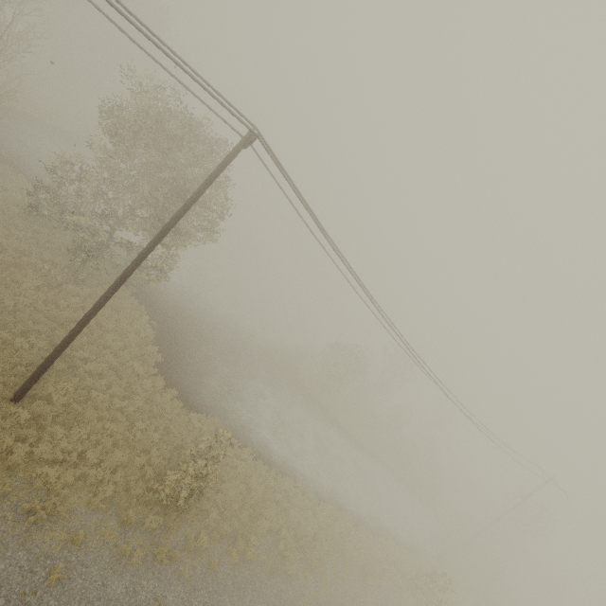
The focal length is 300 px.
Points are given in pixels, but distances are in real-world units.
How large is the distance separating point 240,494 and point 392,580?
12816mm

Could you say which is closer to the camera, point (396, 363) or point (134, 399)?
point (134, 399)

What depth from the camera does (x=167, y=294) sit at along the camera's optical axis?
24016mm

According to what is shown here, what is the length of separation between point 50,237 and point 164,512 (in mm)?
16538

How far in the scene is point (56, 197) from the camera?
15.6m

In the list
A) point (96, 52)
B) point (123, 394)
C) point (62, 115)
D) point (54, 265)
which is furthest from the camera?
point (96, 52)

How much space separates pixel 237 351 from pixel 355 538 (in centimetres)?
1561

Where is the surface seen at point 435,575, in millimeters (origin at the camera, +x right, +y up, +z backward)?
(8780, -18095, -20141)

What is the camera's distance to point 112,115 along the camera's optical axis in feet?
49.7

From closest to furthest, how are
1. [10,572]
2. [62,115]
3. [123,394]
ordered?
[10,572] → [123,394] → [62,115]

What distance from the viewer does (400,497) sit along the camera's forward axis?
101ft

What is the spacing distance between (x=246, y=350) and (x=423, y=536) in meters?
24.0

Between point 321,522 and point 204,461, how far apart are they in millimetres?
10991

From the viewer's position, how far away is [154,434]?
44.0 ft

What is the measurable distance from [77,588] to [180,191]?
52.0 feet

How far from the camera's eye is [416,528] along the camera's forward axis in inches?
1115

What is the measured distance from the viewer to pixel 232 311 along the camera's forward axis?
31.8 m

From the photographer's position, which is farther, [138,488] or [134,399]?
[134,399]

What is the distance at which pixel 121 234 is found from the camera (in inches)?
1005
